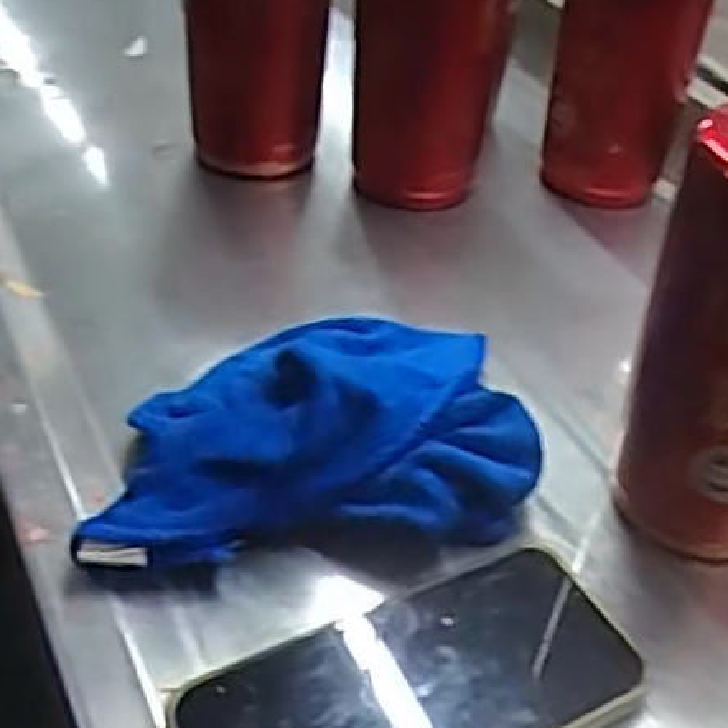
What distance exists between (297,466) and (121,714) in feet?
0.35

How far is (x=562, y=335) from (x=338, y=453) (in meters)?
0.17

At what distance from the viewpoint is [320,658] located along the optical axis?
0.38 metres

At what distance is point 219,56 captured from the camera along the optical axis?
0.78 meters

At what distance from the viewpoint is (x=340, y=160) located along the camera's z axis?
0.69 meters

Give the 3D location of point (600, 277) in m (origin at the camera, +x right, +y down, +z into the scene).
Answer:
(0.123, -0.045, 0.570)

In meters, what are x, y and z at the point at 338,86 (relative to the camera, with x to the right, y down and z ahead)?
(-0.015, -0.163, 0.651)

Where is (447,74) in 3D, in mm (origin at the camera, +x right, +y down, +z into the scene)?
(44, -152, 579)

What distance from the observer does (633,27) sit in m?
0.56

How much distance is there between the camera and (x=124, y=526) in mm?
410

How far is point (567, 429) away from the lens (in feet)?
1.62

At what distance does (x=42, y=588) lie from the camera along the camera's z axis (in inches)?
16.09

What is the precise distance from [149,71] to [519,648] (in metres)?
0.92

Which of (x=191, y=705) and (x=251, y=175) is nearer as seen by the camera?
(x=191, y=705)

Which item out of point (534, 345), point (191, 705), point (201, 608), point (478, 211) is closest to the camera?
point (191, 705)

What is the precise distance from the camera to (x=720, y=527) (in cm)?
42.8

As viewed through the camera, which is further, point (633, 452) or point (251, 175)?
point (251, 175)

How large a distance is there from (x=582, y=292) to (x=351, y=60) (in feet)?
0.64

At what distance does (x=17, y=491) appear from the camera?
0.45 meters

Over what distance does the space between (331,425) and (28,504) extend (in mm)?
124

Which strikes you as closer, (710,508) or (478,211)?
(710,508)

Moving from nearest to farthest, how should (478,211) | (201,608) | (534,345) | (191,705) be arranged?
(191,705) → (201,608) → (534,345) → (478,211)

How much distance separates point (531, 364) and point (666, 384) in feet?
0.44
